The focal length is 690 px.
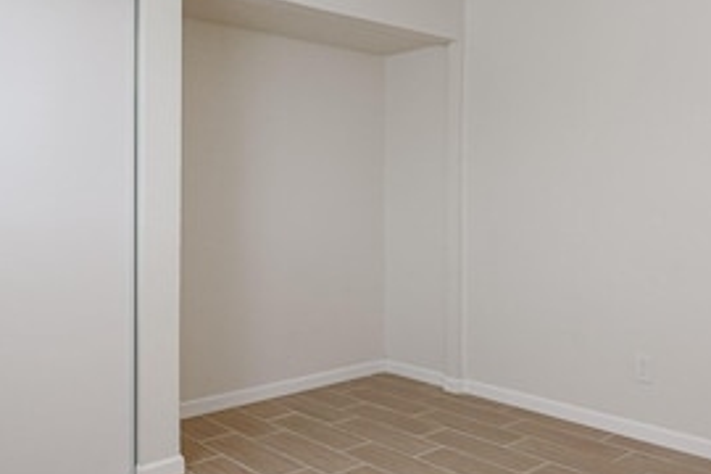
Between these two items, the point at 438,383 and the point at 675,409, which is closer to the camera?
the point at 675,409

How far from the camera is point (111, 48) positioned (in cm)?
284

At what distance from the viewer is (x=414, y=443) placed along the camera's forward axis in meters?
3.53

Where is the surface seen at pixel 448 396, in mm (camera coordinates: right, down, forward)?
(600, 990, 4376)

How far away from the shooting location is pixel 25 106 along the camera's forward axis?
2.63 metres

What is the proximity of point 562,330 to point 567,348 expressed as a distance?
10 centimetres

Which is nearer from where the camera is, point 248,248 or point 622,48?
point 622,48

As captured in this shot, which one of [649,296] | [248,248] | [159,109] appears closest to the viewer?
[159,109]

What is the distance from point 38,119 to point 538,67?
2.67 m

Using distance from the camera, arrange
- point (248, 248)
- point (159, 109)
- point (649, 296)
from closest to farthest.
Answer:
point (159, 109), point (649, 296), point (248, 248)

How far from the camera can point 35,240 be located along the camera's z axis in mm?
2690

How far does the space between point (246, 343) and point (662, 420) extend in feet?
7.77

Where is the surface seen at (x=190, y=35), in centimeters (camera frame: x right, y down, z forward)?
(-94, -117, 391)

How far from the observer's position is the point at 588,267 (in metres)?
3.75

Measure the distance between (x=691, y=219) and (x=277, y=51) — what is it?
2.58 meters

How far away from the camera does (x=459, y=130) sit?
434 cm

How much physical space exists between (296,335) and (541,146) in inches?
77.0

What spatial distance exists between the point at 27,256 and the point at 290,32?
2177 mm

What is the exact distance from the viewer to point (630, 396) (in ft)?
11.8

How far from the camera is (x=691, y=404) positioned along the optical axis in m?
3.35

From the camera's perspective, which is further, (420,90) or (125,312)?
(420,90)

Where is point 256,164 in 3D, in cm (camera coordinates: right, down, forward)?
(-61, -46, 426)

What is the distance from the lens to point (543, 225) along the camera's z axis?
3.94 meters
